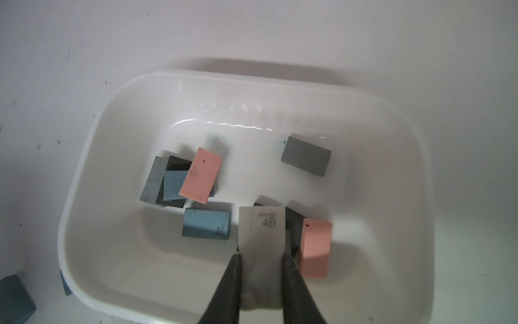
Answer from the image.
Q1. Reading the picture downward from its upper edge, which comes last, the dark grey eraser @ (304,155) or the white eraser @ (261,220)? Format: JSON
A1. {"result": "the white eraser"}

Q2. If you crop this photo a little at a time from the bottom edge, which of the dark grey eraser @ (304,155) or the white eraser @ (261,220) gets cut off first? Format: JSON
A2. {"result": "the white eraser"}

